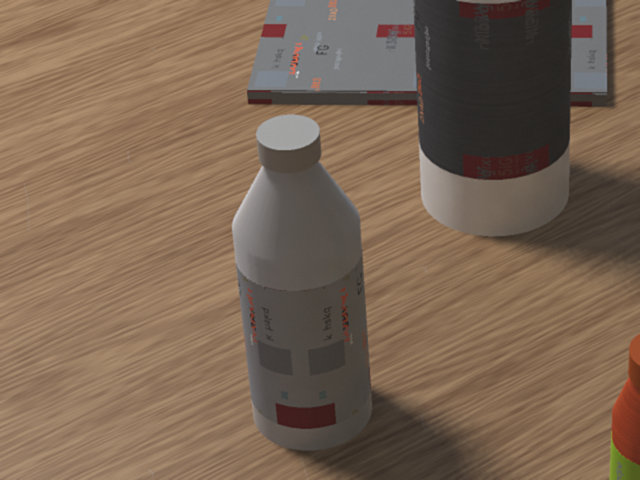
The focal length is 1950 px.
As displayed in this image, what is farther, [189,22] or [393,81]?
[189,22]

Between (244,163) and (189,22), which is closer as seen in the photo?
(244,163)

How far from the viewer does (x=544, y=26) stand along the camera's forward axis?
1058mm

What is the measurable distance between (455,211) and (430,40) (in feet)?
0.363

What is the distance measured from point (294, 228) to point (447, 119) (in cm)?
20.2

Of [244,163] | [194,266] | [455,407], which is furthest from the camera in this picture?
[244,163]

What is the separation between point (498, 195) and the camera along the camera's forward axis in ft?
3.660

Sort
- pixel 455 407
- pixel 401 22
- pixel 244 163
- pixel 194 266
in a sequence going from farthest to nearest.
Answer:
1. pixel 401 22
2. pixel 244 163
3. pixel 194 266
4. pixel 455 407

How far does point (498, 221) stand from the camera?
112.7 centimetres

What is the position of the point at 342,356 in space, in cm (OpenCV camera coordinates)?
(1.1, 5.8, 96.9)

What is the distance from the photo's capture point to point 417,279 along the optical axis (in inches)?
43.53

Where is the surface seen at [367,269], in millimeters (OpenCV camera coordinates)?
(27, 17, 1116)

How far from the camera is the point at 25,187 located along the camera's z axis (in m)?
1.203

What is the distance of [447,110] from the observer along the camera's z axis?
1.093 m

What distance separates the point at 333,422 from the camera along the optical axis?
0.990 meters

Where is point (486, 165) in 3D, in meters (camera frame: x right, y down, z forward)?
(0.094, -0.042, 1.104)

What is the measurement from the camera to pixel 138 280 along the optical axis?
1.121 metres

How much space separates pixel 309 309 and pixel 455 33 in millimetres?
201

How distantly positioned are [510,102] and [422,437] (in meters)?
0.200

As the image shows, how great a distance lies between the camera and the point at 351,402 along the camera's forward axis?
99.0 centimetres

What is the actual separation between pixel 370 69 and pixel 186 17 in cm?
16.0

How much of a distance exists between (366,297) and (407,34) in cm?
26.7

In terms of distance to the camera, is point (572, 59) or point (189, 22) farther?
point (189, 22)
